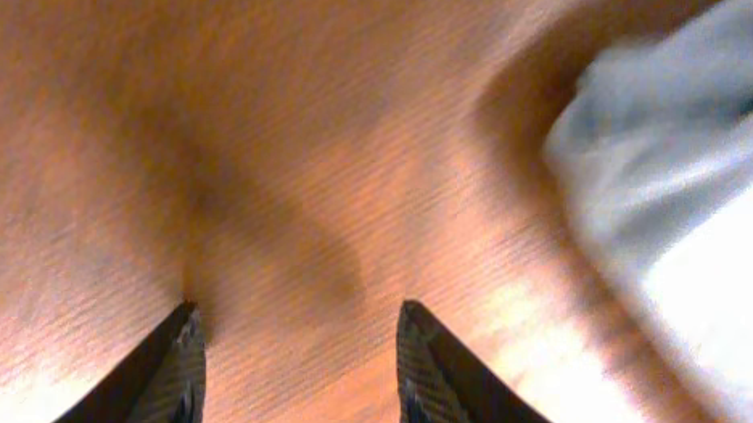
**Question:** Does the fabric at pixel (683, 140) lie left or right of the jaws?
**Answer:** right

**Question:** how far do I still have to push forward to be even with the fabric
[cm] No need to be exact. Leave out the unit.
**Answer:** 2

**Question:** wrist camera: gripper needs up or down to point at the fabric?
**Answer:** up

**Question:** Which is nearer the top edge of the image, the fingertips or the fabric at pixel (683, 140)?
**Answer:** the fabric at pixel (683, 140)

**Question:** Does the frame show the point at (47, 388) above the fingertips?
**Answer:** no

